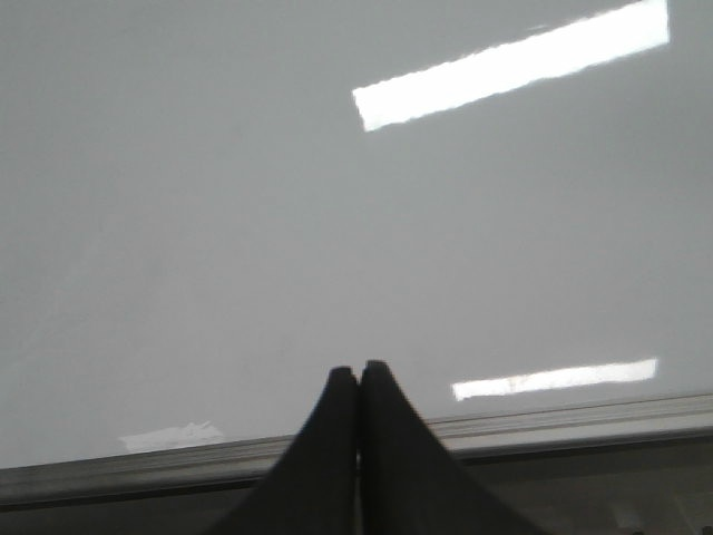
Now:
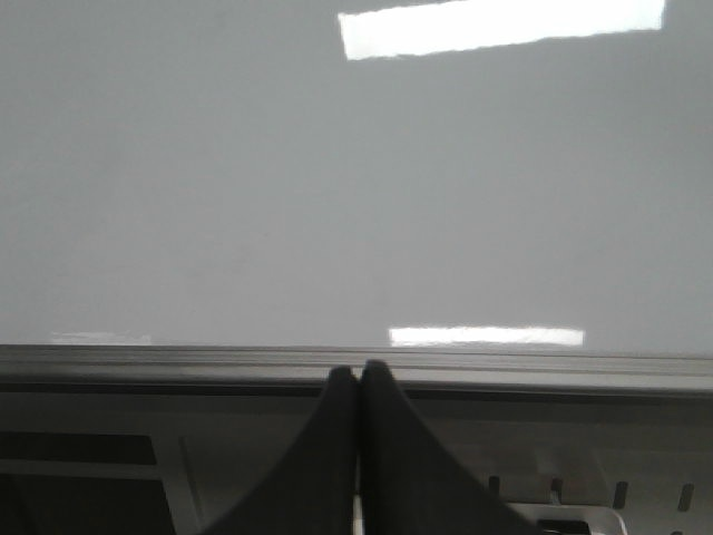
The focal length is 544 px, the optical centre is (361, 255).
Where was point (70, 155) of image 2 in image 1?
[119, 274]
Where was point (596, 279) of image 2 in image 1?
[635, 319]
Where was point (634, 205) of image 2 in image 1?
[659, 239]
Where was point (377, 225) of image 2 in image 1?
[406, 297]
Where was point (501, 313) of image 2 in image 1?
[544, 368]
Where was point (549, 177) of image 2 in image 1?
[568, 225]
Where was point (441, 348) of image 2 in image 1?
[489, 411]
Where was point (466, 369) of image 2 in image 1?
[518, 430]
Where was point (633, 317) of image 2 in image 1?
[681, 353]
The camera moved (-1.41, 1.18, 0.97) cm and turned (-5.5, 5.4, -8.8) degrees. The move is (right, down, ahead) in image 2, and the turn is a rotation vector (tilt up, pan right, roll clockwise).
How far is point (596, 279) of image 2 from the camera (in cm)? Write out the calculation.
Same point in image 1: (635, 319)
Lens distortion: small
With the camera's turn undone = (635, 319) rotated by (5.5, -5.4, 8.8) degrees = (563, 300)
Parallax in x = 563 - 596 = -33 px
Pixels from centre = 563 - 361 = 202 px
Depth = (focal length · move right - pixels from centre · move ahead) / parallax = (544 · (-1.41) - 202 · 0.97) / (-33) = (-767.04 - 195.94) / (-33) = -962.98 / (-33) = 29.2 cm
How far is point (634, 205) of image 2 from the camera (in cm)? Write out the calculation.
Same point in image 1: (659, 239)
Lens distortion: small
With the camera's turn undone = (659, 239) rotated by (5.5, -5.4, 8.8) degrees = (599, 229)
Parallax in x = 599 - 634 = -35 px
Pixels from centre = 599 - 361 = 238 px
Depth = (focal length · move right - pixels from centre · move ahead) / parallax = (544 · (-1.41) - 238 · 0.97) / (-35) = (-767.04 - 230.86) / (-35) = -997.9 / (-35) = 28.5 cm
